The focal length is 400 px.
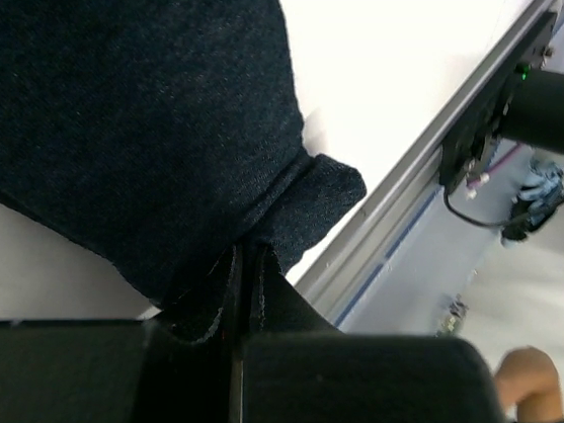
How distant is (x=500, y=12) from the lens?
0.286m

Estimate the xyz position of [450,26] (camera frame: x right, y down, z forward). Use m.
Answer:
(0.097, -0.107, 0.229)

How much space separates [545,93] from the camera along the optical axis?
12.45 inches

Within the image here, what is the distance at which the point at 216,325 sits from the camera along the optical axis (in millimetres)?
75

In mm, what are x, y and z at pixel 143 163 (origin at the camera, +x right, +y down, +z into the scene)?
(-36, -12, 101)

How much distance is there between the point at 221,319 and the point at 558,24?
1.709 feet

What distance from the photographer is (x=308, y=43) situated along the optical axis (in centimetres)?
14.2

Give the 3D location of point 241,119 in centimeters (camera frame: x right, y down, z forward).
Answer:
(-1.2, -2.7, 11.7)

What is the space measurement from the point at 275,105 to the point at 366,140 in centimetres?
9.5

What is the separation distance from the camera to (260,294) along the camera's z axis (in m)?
0.094

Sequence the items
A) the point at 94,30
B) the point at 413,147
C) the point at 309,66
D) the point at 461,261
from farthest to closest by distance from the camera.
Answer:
the point at 461,261, the point at 413,147, the point at 309,66, the point at 94,30

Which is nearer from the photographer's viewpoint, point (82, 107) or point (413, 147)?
point (82, 107)

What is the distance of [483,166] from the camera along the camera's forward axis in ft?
1.323

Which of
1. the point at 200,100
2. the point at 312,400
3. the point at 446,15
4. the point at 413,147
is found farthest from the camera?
the point at 413,147

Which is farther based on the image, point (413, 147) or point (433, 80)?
point (413, 147)

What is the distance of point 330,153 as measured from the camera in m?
0.186

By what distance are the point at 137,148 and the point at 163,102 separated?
1.3cm

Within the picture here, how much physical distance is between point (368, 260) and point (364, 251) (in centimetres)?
1.7

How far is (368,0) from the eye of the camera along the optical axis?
0.159 metres

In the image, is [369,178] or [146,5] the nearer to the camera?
[146,5]

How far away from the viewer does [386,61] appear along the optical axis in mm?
190

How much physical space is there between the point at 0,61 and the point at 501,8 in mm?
322

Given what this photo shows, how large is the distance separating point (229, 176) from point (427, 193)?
24.3 cm
